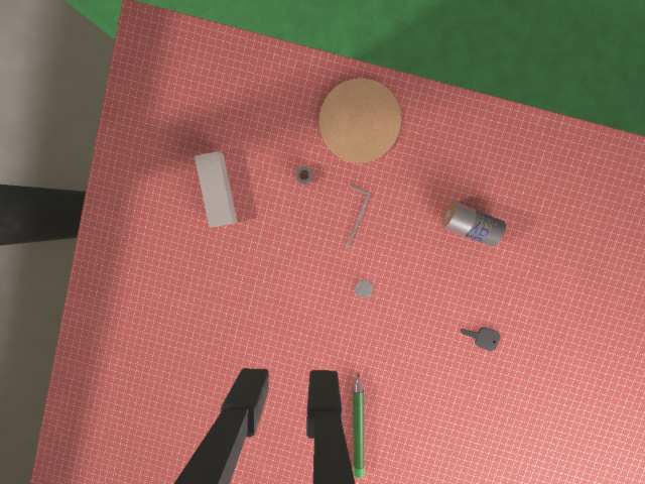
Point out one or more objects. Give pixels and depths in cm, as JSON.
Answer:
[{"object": "block", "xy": [216, 189], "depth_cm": 37.9}, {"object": "coin", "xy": [364, 288], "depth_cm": 40.1}, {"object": "coaster", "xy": [360, 120], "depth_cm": 38.0}, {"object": "battery", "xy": [474, 224], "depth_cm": 35.9}, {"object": "marker", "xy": [358, 429], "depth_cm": 40.5}, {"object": "nut", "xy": [298, 174], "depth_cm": 38.2}]

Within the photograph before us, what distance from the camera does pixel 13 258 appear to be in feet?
1.588

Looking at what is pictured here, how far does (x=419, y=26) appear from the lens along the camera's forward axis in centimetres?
120.9

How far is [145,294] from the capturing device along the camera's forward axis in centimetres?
41.3

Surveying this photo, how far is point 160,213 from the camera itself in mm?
402

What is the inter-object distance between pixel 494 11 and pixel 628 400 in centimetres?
134.7

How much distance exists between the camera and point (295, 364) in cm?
41.5

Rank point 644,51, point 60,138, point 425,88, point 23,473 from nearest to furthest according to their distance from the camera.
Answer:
point 425,88, point 60,138, point 23,473, point 644,51

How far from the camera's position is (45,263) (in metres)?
0.544

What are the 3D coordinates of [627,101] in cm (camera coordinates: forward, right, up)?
(121.1, 115.2, 53.1)

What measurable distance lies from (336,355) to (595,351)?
0.324m

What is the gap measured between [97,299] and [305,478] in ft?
1.189

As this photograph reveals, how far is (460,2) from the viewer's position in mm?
1197

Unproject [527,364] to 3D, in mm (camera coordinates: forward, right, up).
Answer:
(406, 260, -155)

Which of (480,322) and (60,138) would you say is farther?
(60,138)

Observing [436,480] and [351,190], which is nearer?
[351,190]

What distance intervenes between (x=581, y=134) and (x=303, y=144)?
12.91 inches

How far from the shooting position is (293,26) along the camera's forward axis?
1223mm
